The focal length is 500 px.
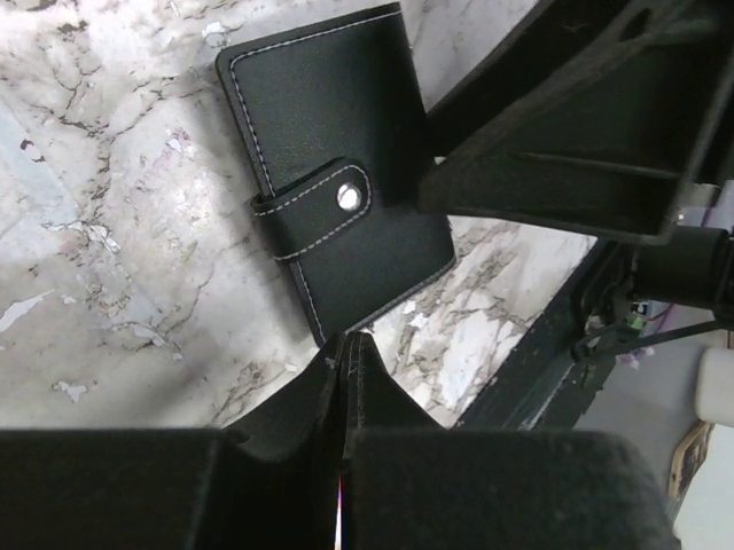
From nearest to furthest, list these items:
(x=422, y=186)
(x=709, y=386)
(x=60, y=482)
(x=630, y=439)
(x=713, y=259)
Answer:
(x=60, y=482)
(x=422, y=186)
(x=713, y=259)
(x=630, y=439)
(x=709, y=386)

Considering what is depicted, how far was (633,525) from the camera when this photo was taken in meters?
0.030

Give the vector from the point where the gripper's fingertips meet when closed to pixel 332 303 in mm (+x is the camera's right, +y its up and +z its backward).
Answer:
(-7, 10, -29)

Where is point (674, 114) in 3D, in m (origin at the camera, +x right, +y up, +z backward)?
(0.089, 0.047, -0.143)

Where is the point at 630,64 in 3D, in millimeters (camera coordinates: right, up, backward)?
(73, 58, -137)

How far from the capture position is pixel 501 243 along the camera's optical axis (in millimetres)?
275

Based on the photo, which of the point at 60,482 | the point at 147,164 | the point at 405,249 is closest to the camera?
the point at 60,482

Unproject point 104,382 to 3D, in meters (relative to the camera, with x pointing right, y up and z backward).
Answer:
(-0.075, -0.031, -0.141)

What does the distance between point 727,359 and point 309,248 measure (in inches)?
27.29

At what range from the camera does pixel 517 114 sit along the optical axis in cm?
15.2

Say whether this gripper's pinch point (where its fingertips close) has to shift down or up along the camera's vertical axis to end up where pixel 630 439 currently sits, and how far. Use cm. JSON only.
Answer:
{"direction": "down", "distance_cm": 14.7}

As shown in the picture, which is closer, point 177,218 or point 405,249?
point 177,218

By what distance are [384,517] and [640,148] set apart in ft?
0.511

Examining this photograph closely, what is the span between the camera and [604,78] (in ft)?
0.460

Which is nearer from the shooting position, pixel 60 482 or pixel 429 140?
pixel 60 482

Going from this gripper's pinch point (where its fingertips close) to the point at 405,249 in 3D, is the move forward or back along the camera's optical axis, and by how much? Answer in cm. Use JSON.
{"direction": "forward", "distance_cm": 4.7}

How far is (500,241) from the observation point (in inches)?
10.77

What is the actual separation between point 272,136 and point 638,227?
0.119 m

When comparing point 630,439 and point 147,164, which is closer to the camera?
point 147,164

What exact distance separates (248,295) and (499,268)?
0.159m

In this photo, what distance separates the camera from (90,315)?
136 millimetres

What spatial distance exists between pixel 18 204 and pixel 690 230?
16.00 inches

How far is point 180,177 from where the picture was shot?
14.7 cm

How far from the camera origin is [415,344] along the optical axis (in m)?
0.236

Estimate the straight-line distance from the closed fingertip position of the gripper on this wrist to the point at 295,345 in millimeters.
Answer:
43

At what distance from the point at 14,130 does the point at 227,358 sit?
0.288 feet

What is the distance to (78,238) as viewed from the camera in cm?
13.1
